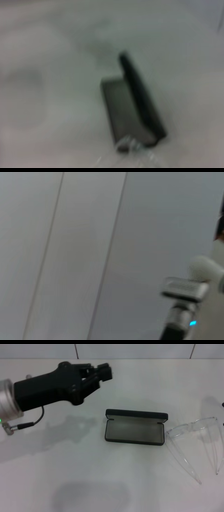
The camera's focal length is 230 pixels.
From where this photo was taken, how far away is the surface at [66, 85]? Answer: ~47.3 centimeters
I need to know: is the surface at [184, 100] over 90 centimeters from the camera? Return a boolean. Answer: false
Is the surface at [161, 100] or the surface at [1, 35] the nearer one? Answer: the surface at [161, 100]
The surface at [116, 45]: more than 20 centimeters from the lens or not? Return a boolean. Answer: true
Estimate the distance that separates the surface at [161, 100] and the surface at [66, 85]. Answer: ~19.5 centimeters
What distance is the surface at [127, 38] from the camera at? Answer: ~57.6 centimeters
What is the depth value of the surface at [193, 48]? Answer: ~53.9 centimeters
